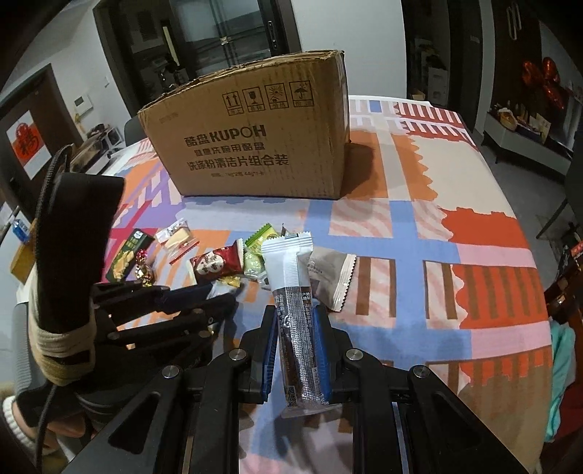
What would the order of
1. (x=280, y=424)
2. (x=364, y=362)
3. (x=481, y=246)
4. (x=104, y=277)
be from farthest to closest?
(x=104, y=277) > (x=481, y=246) > (x=280, y=424) > (x=364, y=362)

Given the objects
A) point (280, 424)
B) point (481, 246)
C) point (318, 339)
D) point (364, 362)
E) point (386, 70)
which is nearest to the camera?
point (364, 362)

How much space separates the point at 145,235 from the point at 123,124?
2.178 meters

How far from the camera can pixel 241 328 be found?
0.558 ft

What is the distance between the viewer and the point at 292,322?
108mm

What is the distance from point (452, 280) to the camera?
15.8 cm

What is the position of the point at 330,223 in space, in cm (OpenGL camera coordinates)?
(3.6, 2.7, -22.1)

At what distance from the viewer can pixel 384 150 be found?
0.289m

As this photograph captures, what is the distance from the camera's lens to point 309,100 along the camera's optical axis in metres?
0.151

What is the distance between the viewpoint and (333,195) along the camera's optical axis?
0.233 meters

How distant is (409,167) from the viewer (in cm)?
25.6

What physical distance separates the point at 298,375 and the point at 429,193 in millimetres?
237

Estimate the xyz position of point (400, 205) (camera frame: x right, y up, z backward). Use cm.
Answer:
(11.3, 4.8, -21.9)

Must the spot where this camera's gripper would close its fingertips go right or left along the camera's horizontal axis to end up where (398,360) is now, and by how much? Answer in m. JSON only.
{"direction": "right", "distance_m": 0.072}

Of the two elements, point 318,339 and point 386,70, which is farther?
point 386,70

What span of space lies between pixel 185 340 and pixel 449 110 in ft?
12.200

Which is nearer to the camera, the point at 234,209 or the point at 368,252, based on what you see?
the point at 368,252

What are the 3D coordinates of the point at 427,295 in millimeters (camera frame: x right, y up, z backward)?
(107, -35, -156)

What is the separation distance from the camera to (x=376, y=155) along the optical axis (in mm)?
282

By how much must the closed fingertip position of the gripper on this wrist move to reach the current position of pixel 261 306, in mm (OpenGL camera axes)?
(-29, -9, -51)

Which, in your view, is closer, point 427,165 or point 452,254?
point 452,254

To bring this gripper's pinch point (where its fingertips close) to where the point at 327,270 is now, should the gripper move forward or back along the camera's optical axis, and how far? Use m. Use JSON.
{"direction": "forward", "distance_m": 0.041}

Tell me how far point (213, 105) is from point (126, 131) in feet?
3.507

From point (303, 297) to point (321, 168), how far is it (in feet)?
0.462

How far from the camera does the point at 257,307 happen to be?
180mm

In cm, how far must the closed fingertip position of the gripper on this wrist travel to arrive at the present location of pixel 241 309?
7.0

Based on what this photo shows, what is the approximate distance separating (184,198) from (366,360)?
0.323 metres
